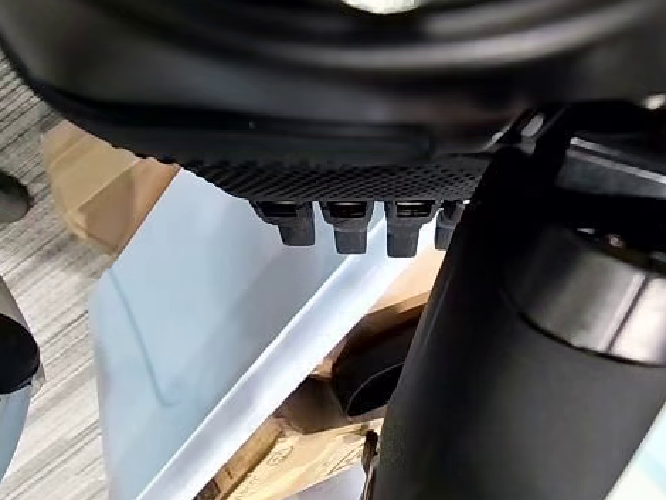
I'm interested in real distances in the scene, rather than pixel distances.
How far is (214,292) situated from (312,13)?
32.2cm

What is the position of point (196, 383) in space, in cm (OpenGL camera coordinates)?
(-9.9, -9.8, -31.8)

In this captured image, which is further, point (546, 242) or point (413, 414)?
point (413, 414)

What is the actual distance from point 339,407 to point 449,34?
41.2 centimetres

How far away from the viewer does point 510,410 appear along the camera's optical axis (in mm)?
59

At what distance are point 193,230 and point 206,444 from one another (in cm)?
19.3

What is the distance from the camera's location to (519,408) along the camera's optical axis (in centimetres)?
5.8

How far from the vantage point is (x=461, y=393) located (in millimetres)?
62

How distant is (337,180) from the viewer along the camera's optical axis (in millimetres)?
91

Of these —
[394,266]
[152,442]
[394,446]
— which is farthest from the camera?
[152,442]

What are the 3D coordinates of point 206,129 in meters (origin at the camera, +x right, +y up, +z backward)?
(-0.015, 0.015, -0.057)

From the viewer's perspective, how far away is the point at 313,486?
21.09 inches

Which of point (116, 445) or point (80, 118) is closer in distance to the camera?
point (80, 118)

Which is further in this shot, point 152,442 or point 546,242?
point 152,442

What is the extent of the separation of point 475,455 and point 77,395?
3.101 feet

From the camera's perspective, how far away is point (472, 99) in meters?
0.048

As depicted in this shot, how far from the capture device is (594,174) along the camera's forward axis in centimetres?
5.0

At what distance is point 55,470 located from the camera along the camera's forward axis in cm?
92.0

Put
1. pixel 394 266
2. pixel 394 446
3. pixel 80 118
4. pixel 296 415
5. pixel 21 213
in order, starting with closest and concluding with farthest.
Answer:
pixel 80 118, pixel 394 446, pixel 394 266, pixel 296 415, pixel 21 213

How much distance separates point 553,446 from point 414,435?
23 millimetres

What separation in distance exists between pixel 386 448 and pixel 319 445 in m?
0.377

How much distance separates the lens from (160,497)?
308mm

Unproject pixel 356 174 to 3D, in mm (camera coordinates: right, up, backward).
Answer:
(5, 14, -85)
